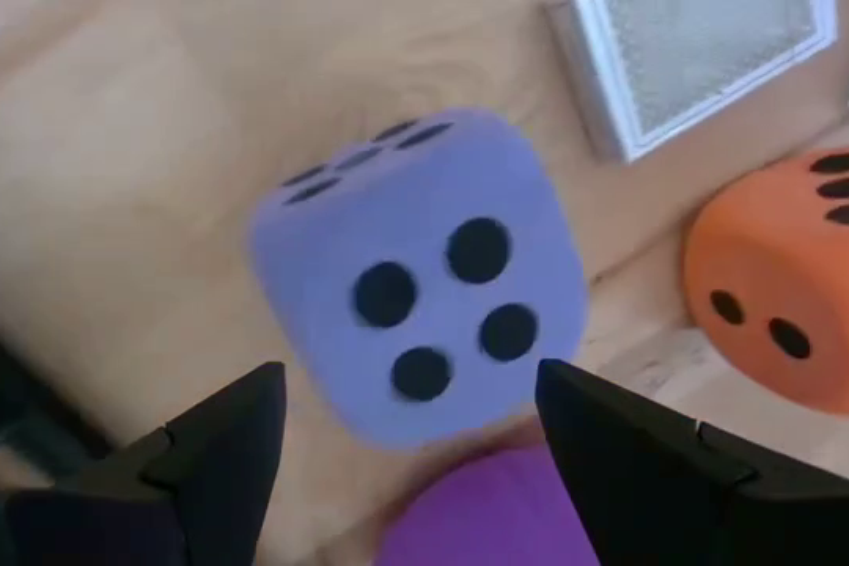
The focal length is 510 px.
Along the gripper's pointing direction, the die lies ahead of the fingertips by 0.018 m.
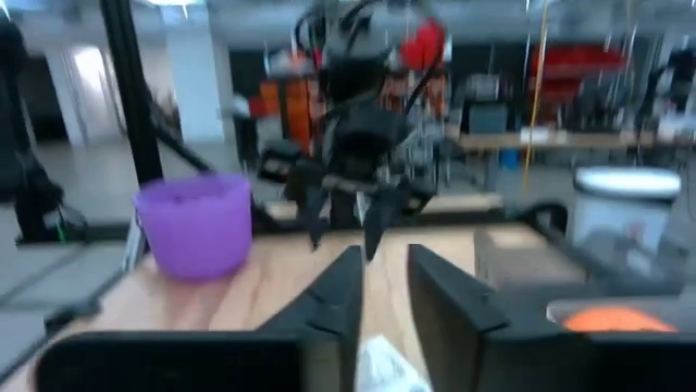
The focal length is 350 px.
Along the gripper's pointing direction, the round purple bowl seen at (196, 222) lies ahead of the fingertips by 0.352 m.
